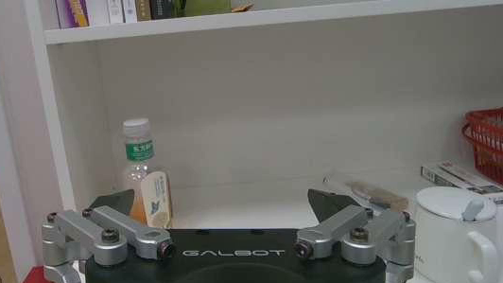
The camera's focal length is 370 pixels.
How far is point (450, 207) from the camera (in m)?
0.445
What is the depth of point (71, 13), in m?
0.536
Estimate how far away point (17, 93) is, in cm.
75.2
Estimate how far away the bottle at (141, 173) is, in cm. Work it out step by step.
Physical size ≈ 6.2 cm
Edges: (122, 177), (163, 170)
Apparent size = √((163 − 122)² + (177 − 170)²) = 42 px
Depth = focal length × physical size / apparent size = 370 × 6.2 / 42 = 54.6 cm
